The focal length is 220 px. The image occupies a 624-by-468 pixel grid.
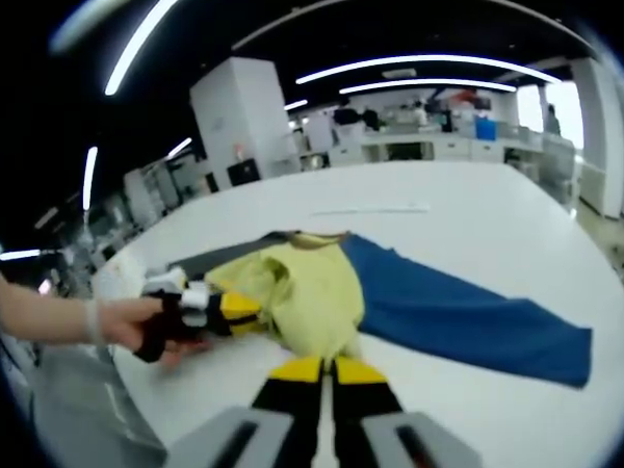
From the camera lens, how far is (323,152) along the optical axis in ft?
8.132

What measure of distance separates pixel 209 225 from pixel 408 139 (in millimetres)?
2358

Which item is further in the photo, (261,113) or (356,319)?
(261,113)

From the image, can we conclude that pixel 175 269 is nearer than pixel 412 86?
Yes

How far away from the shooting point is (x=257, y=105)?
8.688 ft

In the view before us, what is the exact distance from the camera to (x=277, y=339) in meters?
0.234

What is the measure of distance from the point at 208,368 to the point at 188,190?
636.9 centimetres

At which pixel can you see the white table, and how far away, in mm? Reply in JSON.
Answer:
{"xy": [481, 226], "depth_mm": 330}

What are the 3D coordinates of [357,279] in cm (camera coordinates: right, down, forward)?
(6.3, 6.3, 29.4)

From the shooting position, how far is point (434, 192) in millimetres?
524

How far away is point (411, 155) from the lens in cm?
294.4

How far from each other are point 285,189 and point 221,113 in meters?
2.550

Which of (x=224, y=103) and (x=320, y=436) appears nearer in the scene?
(x=320, y=436)

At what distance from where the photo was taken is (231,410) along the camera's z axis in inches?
2.06

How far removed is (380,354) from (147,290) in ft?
0.993

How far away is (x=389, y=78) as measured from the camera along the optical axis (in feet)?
15.687

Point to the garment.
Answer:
(325, 299)

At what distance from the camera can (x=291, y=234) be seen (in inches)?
18.37

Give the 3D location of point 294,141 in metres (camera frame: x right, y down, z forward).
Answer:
(-0.226, -1.174, 2.599)
